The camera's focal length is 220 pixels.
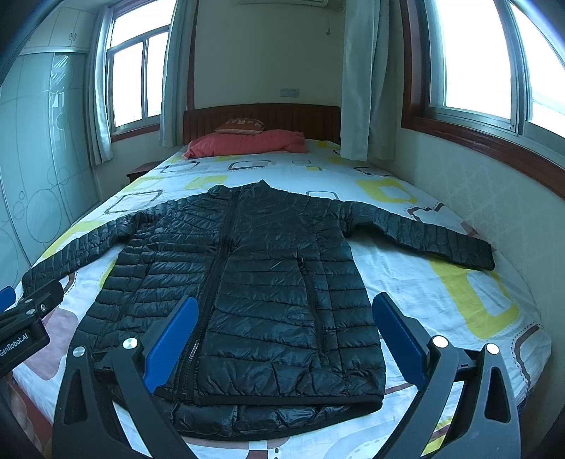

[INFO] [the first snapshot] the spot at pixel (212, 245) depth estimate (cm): 47
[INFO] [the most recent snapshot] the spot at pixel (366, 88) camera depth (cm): 82
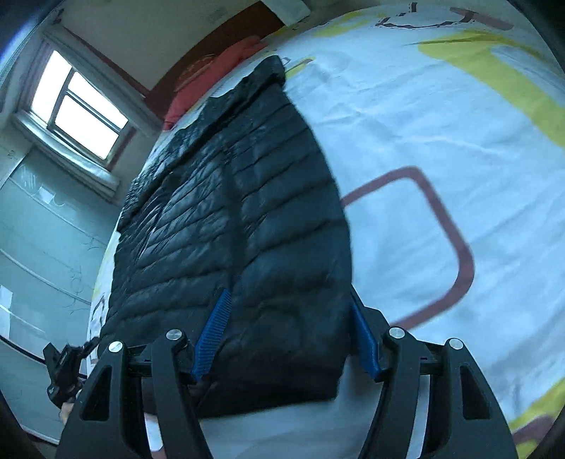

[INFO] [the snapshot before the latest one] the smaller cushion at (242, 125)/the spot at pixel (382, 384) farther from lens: smaller cushion at (242, 125)
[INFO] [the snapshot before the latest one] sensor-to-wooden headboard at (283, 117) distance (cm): 180
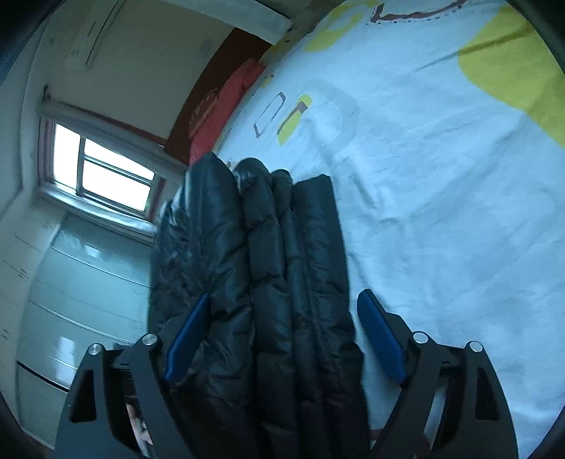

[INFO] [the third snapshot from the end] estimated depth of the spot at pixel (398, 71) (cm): 79
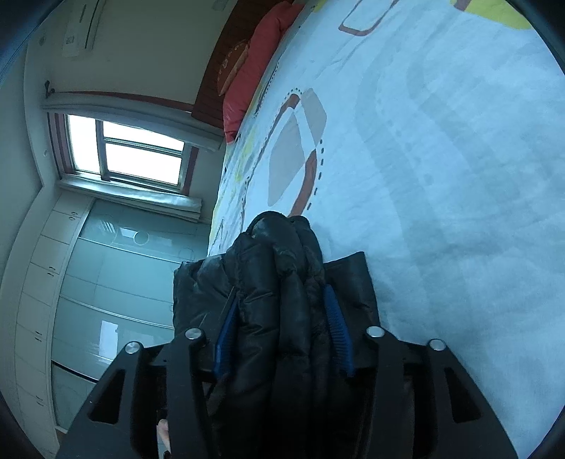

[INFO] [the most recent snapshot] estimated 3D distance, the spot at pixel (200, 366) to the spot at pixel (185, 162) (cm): 238
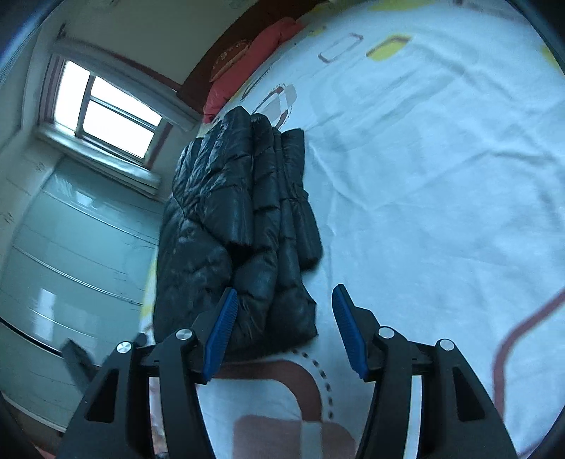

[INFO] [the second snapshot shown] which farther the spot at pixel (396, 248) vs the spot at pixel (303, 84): spot at pixel (303, 84)
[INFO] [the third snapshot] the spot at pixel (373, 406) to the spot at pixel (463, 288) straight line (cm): 8
